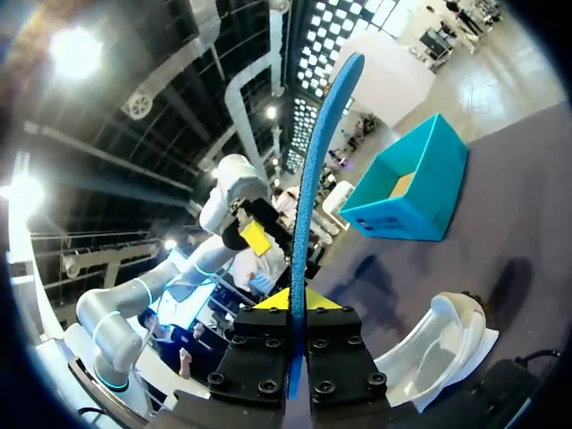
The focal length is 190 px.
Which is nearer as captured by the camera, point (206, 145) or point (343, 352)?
point (343, 352)

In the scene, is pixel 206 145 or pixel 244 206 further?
pixel 206 145

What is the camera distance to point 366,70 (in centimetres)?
382.8

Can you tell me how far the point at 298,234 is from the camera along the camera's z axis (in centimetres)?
8.7

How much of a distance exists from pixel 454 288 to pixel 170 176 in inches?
253.84

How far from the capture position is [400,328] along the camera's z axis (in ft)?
0.849

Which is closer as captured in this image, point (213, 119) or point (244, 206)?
point (244, 206)

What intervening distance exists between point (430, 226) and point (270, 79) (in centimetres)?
708.5

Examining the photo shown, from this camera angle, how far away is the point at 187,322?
5.433 feet

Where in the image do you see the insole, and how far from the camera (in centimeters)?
[317, 160], 7.9 centimeters

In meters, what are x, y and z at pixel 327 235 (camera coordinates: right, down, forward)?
(0.555, 0.303, 3.592)

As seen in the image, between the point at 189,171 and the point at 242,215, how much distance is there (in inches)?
257.20

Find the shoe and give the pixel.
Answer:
[443,344]

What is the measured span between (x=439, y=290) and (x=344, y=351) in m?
0.290

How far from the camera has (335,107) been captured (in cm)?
7.1

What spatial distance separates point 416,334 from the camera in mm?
154

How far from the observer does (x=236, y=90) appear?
452.4cm

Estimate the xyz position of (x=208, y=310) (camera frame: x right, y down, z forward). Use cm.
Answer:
(-196.1, 197.9, 342.4)

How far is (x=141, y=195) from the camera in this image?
3946 mm
